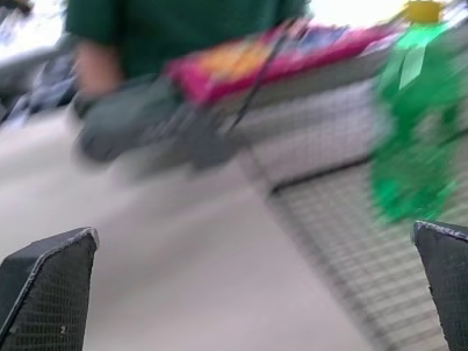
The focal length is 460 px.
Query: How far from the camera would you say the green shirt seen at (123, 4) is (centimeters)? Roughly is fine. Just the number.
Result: 81
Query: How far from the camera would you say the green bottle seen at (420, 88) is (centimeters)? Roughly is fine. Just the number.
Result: 32
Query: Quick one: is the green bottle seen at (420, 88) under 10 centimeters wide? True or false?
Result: True
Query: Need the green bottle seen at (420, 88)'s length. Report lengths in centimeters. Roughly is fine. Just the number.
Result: 16
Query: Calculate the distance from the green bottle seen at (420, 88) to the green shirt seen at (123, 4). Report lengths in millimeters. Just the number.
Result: 649
